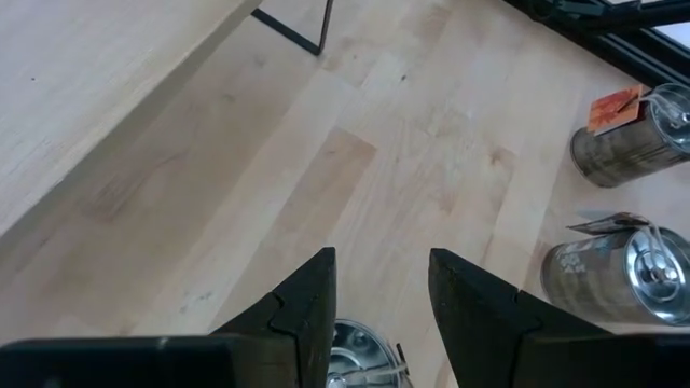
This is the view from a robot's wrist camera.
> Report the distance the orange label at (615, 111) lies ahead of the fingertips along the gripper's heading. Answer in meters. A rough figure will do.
0.26
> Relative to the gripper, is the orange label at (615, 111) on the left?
No
